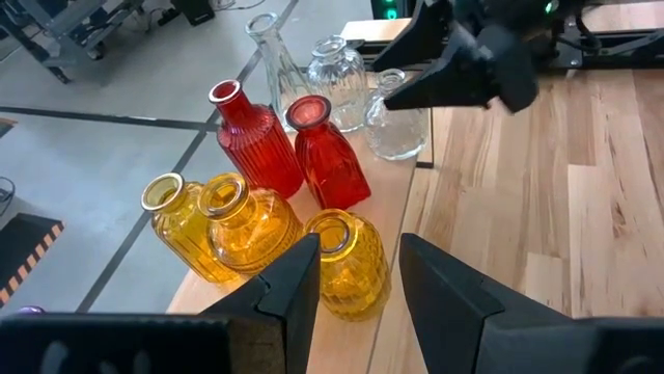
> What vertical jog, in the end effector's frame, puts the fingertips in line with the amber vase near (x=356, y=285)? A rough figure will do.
Move the gripper 7 cm down.
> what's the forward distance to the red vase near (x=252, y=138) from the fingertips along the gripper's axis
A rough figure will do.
I'd say 19 cm.
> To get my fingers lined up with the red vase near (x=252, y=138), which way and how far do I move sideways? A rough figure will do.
Around 8 cm to the left.
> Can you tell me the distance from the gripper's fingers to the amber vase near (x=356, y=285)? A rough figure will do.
Something like 11 cm.
